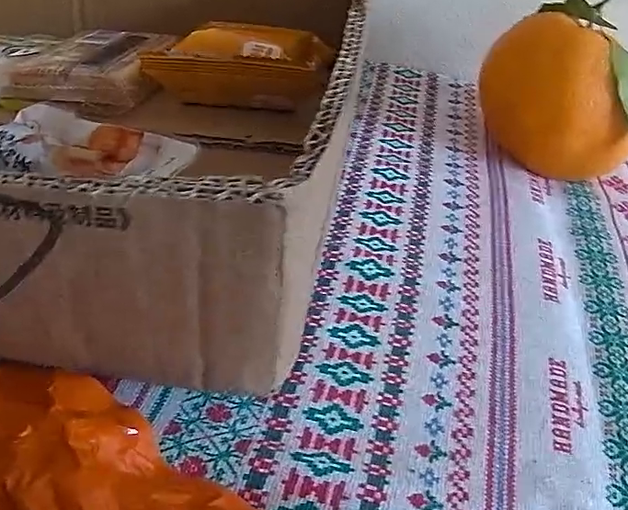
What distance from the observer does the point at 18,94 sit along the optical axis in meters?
0.273

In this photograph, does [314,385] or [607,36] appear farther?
[607,36]

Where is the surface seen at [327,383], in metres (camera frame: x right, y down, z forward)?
(0.004, 0.037, 0.196)

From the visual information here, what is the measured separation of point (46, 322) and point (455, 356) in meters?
0.124

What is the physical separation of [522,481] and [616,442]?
0.040 meters

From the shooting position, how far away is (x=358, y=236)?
26.1cm

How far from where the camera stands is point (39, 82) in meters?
0.273

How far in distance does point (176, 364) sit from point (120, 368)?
1.7 centimetres

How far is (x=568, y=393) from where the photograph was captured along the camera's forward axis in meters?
0.206

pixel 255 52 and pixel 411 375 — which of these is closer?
pixel 411 375

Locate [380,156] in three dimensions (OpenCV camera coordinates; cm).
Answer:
(3.1, -4.6, 31.7)

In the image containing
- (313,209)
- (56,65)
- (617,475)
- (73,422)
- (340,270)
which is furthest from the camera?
(56,65)

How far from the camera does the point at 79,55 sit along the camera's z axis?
290mm

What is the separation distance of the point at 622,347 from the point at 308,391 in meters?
0.118

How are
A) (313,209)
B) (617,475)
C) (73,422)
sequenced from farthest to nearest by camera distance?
(617,475) > (313,209) > (73,422)

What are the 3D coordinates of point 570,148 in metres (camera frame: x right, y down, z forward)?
(0.119, -0.052, 0.302)

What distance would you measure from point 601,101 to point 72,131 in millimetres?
223

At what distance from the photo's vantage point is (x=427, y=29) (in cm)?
39.0

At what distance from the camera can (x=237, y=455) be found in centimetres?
16.9

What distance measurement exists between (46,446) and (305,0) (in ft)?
0.934

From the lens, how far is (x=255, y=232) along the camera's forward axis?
0.460 ft

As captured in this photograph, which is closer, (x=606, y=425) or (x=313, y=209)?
(x=313, y=209)

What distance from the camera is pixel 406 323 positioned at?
223mm
